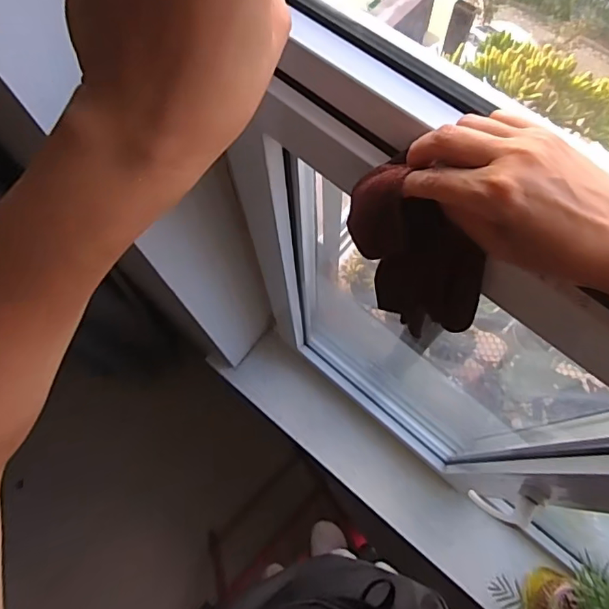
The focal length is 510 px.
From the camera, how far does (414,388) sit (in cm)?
118.1

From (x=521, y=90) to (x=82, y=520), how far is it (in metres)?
1.90

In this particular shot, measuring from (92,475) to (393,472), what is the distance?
1.22 metres

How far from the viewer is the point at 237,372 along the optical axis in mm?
1264

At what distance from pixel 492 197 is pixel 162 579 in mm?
1968

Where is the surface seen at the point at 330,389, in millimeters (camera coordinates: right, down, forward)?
(66, 188, 1235)

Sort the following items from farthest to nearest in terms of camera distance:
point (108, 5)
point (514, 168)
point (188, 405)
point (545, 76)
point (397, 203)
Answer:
point (188, 405) > point (545, 76) > point (397, 203) > point (514, 168) > point (108, 5)

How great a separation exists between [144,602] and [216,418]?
22.76 inches

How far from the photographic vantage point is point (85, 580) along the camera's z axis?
73.06 inches

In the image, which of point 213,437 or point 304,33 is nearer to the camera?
point 304,33

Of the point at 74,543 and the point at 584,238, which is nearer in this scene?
the point at 584,238

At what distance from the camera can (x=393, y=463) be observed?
1.21 m

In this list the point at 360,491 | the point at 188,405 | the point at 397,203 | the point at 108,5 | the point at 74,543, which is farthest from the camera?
the point at 188,405

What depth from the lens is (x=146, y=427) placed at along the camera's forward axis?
6.740 feet

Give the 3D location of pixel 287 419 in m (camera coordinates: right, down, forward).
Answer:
(-0.033, 0.252, 1.235)

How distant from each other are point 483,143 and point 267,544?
1.69 metres

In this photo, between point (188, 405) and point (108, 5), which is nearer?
point (108, 5)

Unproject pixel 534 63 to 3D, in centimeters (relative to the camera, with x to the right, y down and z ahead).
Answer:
(35.7, -37.3, 70.8)

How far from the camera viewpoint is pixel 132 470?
2005 millimetres

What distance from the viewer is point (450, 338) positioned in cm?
120.0

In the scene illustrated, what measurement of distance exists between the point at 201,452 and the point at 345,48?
1911mm

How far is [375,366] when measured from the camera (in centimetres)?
120.0

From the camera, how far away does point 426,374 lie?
1181mm
